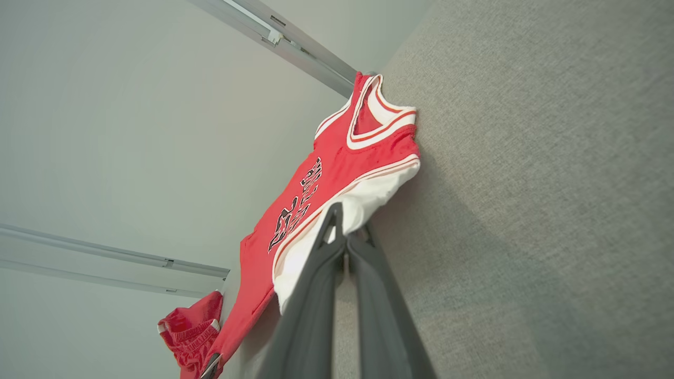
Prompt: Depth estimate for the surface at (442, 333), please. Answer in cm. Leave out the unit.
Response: 15.9

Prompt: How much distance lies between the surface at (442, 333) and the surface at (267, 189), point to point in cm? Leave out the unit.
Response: 73.1

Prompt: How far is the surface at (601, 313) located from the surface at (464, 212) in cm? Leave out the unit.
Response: 8.2

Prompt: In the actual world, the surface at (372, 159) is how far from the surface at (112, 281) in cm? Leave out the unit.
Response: 108.4

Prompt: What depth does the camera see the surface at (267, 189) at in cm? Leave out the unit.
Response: 82.7

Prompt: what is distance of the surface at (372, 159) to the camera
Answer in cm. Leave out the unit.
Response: 24.2

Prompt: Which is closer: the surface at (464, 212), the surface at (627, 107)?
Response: surface at (627, 107)

